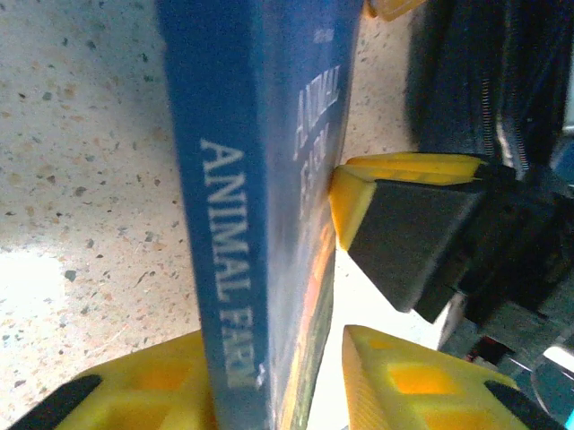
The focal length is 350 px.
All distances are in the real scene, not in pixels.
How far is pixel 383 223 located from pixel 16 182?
4.69 inches

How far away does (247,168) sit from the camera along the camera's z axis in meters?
0.036

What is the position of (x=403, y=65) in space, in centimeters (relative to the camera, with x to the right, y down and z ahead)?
(6.6, -8.4, 19.6)

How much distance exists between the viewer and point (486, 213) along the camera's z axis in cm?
12.0

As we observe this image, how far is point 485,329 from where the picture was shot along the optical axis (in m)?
0.112

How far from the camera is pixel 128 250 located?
0.122 metres

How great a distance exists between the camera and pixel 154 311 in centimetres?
13.9

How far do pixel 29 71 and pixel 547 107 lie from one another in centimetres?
21.7

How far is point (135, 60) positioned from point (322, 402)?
292 millimetres

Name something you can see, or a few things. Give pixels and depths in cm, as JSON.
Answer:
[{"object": "book", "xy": [229, 269], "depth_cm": 4.0}]

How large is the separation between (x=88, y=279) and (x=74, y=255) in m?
0.010

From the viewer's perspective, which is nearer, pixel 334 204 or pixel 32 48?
pixel 32 48

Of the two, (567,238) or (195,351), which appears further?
(567,238)

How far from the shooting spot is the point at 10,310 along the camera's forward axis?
0.335 feet

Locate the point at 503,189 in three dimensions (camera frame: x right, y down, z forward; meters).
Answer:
(0.074, -0.009, 0.119)

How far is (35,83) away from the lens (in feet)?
0.285

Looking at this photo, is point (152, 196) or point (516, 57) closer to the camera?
point (152, 196)

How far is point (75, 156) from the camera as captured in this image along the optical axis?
9.9 cm
